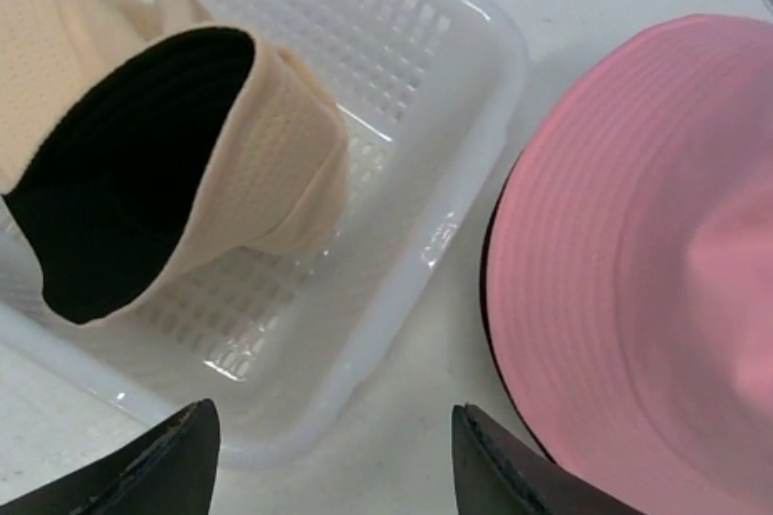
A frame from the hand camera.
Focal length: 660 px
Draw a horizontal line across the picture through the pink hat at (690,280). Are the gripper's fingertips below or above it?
The gripper's fingertips appear below the pink hat at (690,280) in the picture.
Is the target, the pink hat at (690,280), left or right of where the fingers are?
Looks like right.
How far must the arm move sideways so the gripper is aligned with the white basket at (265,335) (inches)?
About 2.0 in left.
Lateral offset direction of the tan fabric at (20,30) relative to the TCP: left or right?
It's left for the tan fabric at (20,30).
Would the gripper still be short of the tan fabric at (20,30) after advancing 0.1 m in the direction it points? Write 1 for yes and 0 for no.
1
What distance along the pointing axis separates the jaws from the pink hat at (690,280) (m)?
Approx. 0.079 m.
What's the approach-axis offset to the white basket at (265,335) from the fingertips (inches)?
Roughly 6.3 in.
